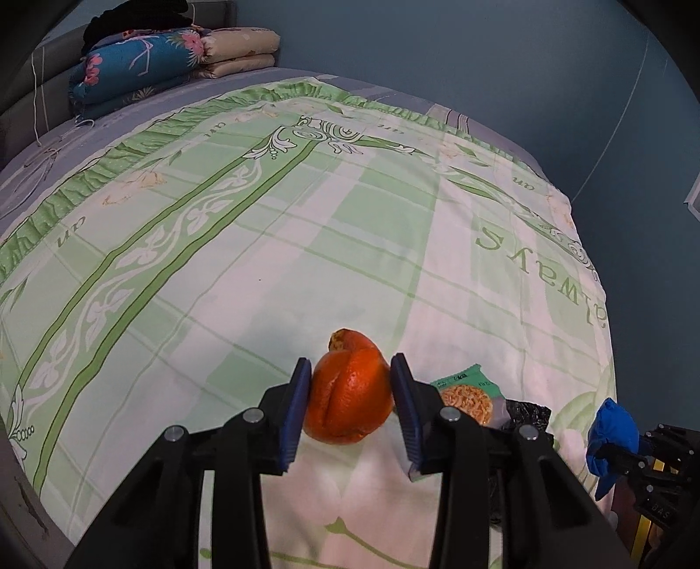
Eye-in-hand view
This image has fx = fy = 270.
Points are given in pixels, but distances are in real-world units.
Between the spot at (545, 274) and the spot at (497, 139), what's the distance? Straight line: 978 millimeters.
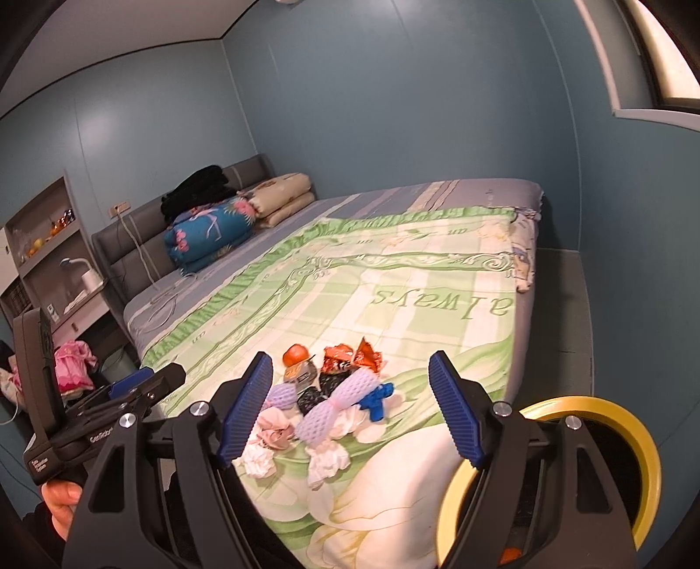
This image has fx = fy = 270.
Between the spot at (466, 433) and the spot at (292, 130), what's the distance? Straight line: 2478 millimeters.
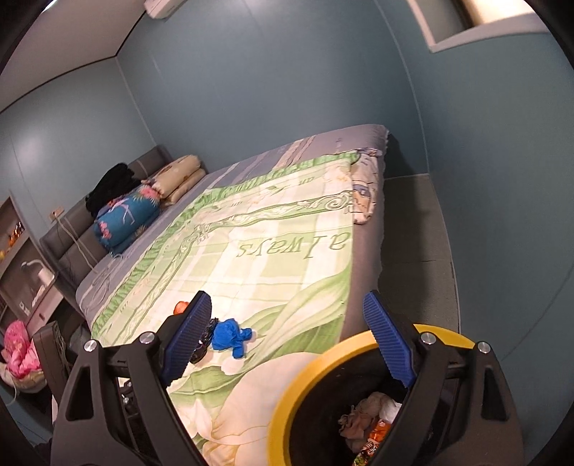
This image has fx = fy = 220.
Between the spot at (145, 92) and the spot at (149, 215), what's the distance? Straight line: 1578 millimeters.
